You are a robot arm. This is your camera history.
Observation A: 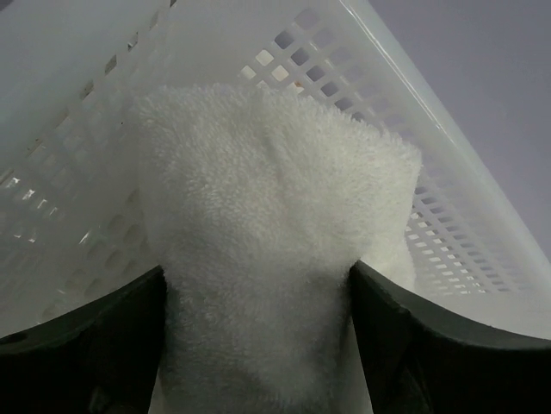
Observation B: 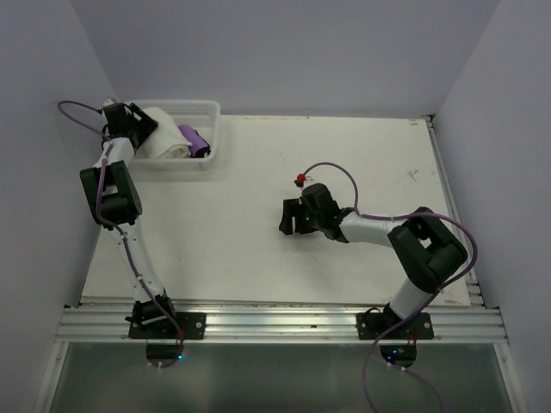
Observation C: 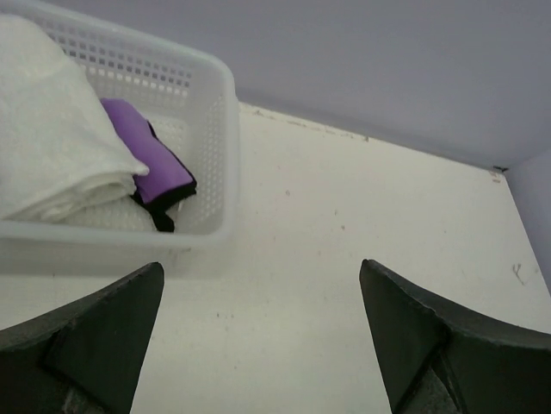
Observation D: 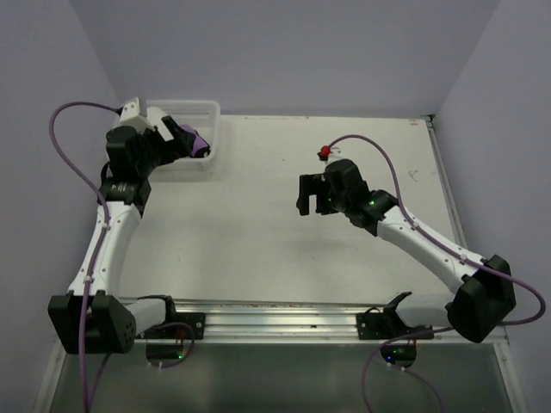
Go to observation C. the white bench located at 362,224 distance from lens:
57 cm
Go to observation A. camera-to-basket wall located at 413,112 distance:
17 cm
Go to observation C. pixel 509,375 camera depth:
6 cm
